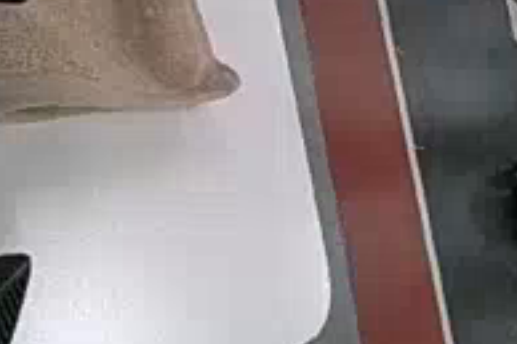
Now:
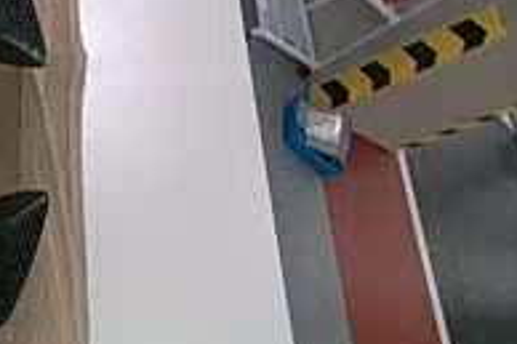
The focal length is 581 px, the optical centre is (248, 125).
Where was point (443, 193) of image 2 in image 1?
out of view
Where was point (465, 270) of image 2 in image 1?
[429, 73]
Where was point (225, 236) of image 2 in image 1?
out of view
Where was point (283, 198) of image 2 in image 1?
out of view
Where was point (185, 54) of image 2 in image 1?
out of view
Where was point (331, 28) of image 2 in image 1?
out of view
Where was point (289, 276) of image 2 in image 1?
hidden
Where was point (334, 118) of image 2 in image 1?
out of view
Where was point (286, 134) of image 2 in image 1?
out of view
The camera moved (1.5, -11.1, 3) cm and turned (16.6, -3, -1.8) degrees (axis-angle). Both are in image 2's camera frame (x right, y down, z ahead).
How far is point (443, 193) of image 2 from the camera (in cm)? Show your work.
In image 1: out of view, so can't triangulate
Depth ≈ 341.1 cm
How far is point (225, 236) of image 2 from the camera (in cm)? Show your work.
In image 1: out of view, so can't triangulate
Depth ≈ 40.0 cm
